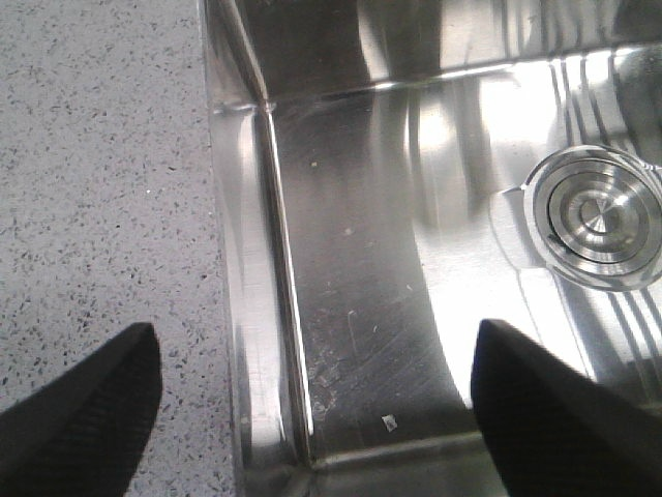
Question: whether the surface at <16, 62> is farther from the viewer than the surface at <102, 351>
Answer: Yes.

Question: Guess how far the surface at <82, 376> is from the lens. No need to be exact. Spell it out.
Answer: Nine centimetres.

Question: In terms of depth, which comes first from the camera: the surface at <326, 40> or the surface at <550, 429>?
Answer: The surface at <550, 429>.

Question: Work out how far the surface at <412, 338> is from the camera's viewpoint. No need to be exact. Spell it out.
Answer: Forty centimetres.

